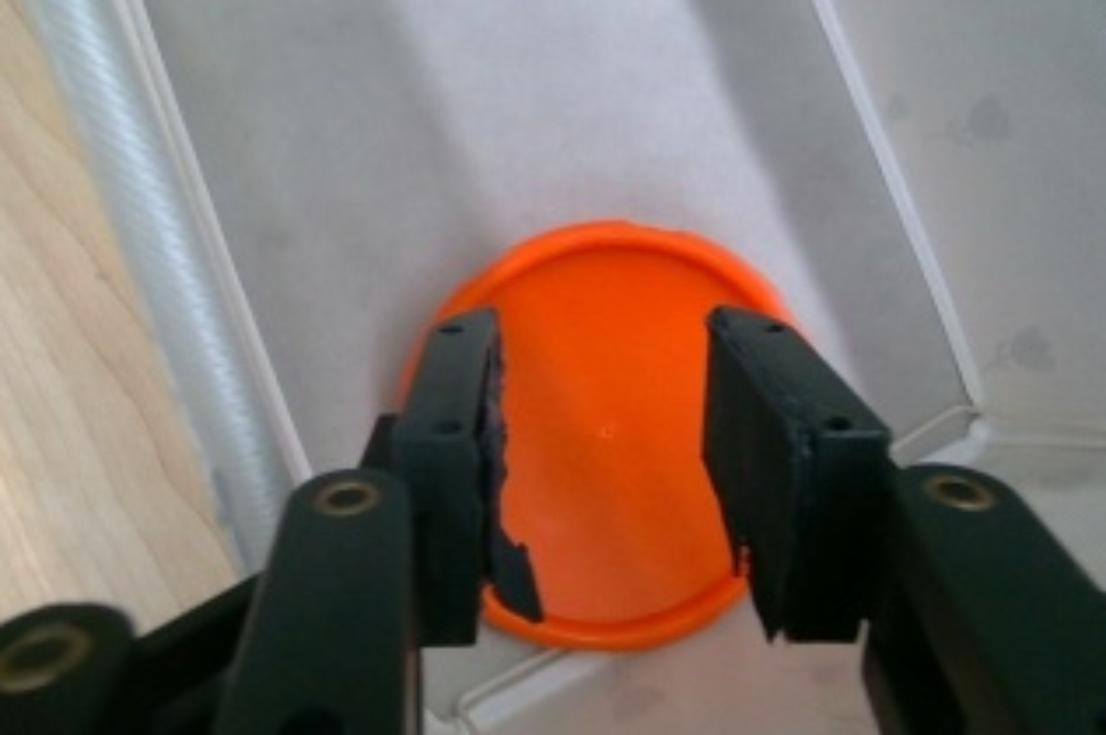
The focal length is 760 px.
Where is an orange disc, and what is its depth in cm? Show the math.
Position in the image: (596, 369)
Edge pixels: (595, 222), (665, 643)
Apparent size = sqrt((665 - 595)^2 + (643 - 222)^2) = 427 px
Actual size: about 15.0 cm
Distance from the camera = focal length * actual size / apparent size = 760 * 15.0 / 427 = 26.7 cm
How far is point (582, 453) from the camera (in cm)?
26.9
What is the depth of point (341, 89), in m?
0.275
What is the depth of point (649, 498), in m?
0.274
